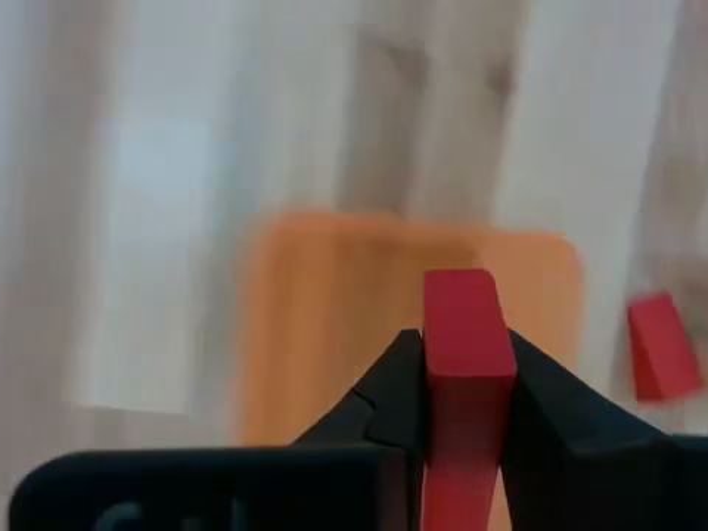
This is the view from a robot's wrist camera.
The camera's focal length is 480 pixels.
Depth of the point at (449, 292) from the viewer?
Looks like 9 centimetres.
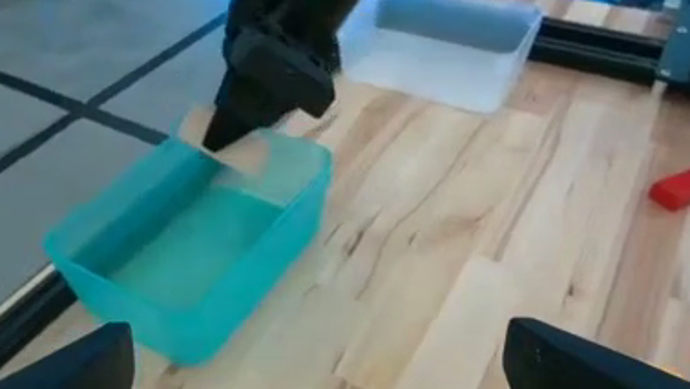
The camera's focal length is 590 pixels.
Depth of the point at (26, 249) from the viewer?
Looks like 158 centimetres.
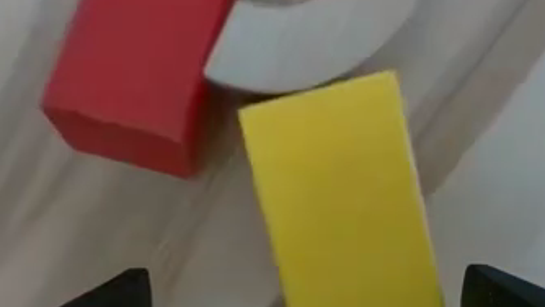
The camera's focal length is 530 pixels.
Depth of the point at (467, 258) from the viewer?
Looks like 13 centimetres.
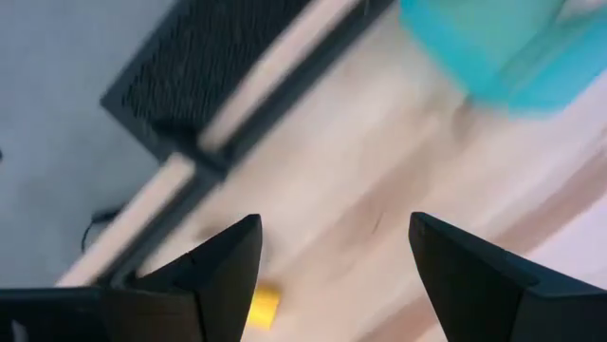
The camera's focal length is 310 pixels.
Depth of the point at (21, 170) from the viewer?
Looks like 111 centimetres.
